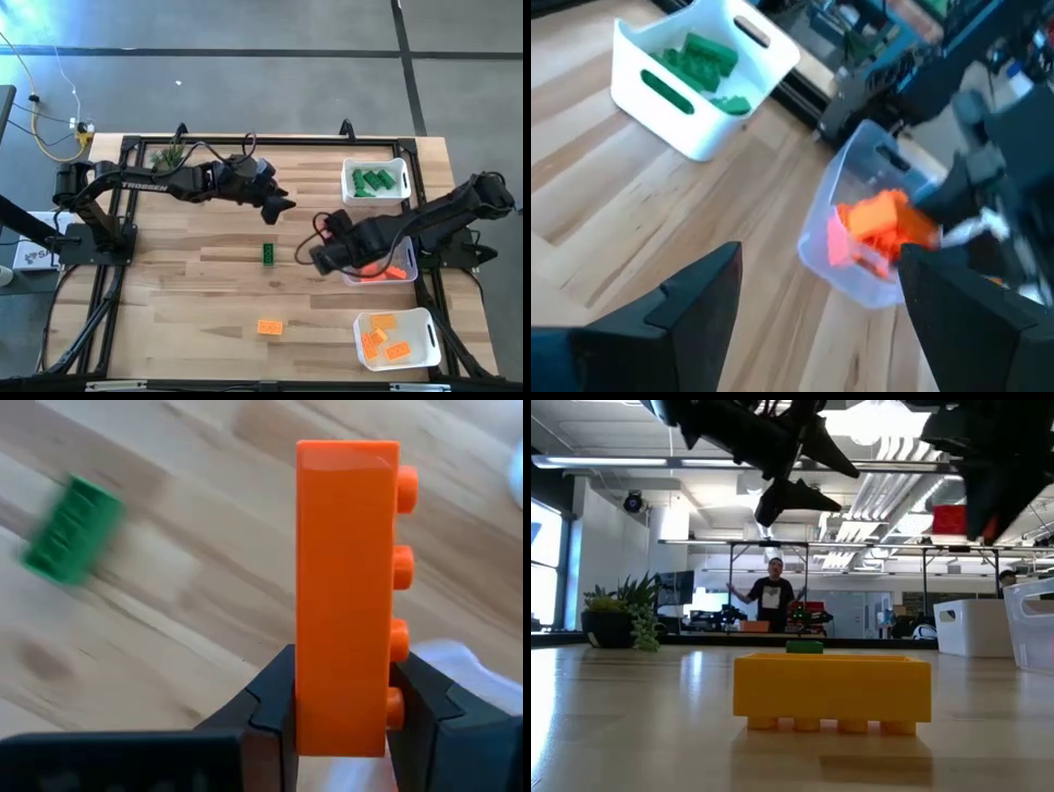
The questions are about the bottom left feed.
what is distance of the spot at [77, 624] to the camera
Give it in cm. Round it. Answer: Looks like 25cm.
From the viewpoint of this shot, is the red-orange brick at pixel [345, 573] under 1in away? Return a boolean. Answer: False
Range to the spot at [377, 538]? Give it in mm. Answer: About 69mm from the camera.
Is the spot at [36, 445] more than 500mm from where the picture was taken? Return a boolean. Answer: False
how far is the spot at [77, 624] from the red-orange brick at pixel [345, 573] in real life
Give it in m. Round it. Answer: The distance is about 0.23m.
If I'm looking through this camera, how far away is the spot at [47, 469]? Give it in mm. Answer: 267mm, roughly.
